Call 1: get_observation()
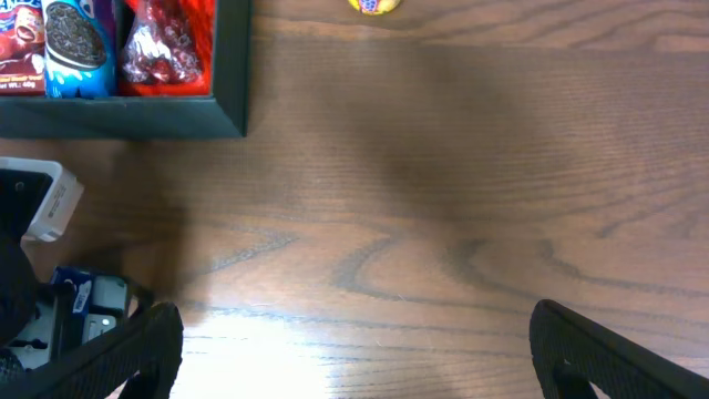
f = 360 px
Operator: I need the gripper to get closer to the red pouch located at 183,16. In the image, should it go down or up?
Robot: up
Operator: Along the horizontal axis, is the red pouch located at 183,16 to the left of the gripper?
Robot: yep
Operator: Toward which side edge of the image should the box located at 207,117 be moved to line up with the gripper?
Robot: right
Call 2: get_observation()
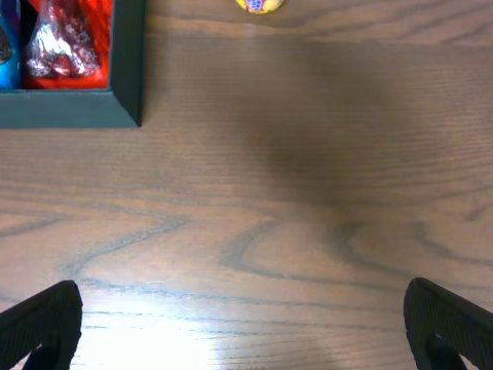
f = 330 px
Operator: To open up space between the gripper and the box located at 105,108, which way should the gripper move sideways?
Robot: right
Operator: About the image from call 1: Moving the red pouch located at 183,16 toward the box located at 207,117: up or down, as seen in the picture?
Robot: down
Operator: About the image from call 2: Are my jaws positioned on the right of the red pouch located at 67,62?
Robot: yep
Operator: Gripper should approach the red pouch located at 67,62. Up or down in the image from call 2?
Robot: up
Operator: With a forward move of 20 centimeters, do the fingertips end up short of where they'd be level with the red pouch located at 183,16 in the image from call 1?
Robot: yep
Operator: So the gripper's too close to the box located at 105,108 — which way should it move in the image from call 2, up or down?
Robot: down
